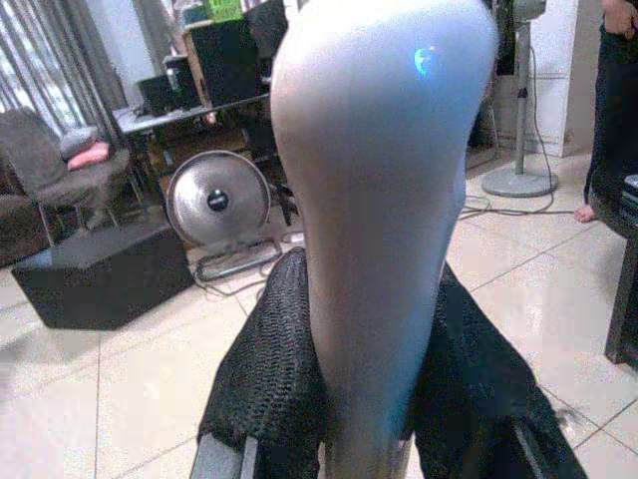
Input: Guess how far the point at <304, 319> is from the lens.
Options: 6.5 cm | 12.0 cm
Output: 6.5 cm
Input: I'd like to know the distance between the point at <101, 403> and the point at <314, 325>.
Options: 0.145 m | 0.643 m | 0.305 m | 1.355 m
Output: 1.355 m
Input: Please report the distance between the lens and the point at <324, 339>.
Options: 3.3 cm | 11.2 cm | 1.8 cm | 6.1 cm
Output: 6.1 cm
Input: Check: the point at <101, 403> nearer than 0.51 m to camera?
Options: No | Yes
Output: No
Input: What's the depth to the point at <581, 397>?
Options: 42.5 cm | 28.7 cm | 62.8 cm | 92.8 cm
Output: 92.8 cm
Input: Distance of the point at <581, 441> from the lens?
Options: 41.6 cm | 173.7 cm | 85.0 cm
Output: 85.0 cm
